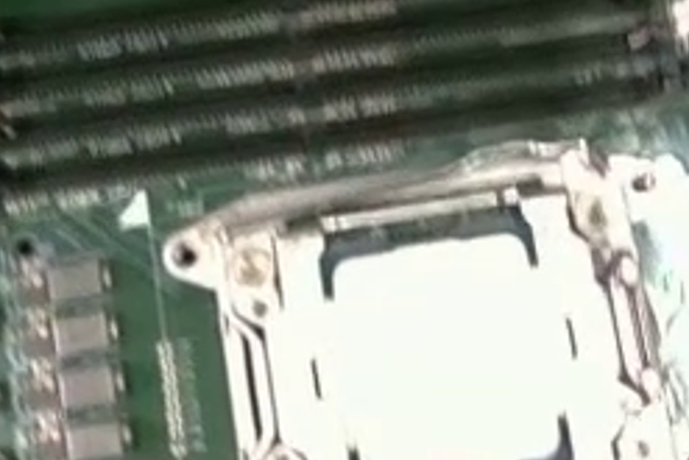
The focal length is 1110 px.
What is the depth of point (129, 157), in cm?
22.4
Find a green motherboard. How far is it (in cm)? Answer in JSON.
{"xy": [637, 255], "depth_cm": 22.3}
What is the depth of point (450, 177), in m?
0.223
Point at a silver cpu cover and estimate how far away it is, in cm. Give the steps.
Pixel: (444, 374)
Edge pixels: (234, 400), (650, 322)
Size in pixels = sqrt((650 - 234)^2 + (400 - 322)^2) = 423 px
Real size: about 8.3 cm
Depth = focal length * real size / size in pixels = 1110 * 8.3 / 423 = 21.8 cm
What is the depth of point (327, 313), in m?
0.213
